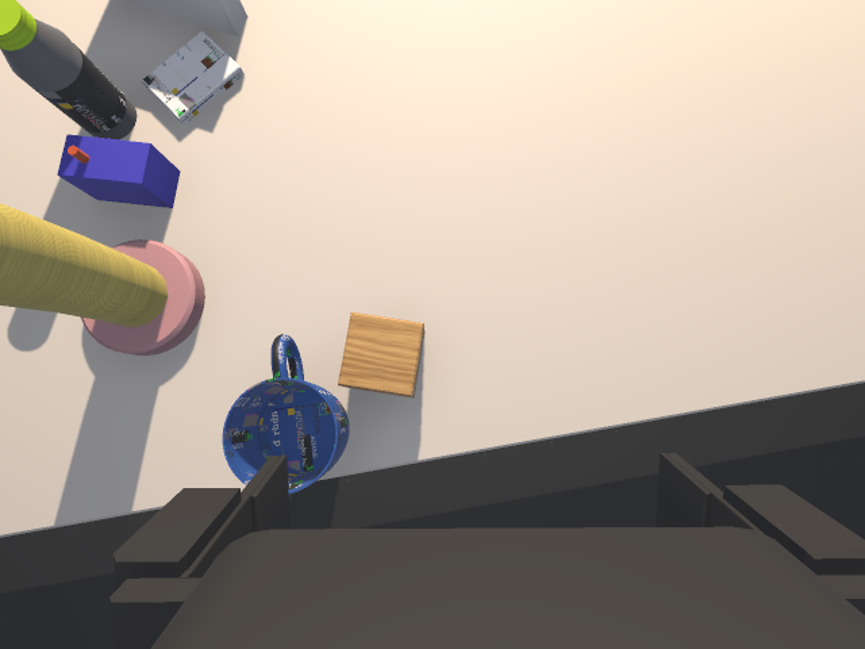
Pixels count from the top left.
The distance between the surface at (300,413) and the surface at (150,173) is 21.4 centimeters.
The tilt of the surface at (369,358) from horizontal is 0°.
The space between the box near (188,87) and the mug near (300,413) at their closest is 21.5 centimeters.
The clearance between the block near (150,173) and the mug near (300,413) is 15.5 centimeters.
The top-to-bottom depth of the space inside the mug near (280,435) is 7.3 centimeters.
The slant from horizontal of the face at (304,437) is 0°.
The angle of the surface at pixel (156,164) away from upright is 0°.
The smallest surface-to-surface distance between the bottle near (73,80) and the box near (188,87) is 1.8 centimeters.
